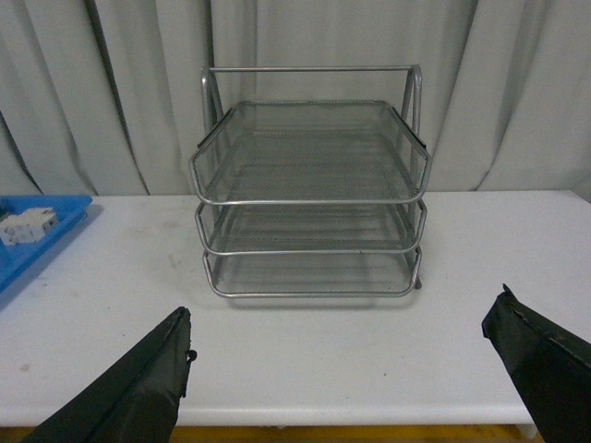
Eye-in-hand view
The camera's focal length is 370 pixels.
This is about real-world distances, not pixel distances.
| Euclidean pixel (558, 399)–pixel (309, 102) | 635mm |
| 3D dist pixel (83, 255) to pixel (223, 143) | 299mm |
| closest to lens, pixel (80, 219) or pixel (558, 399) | Pixel (558, 399) |
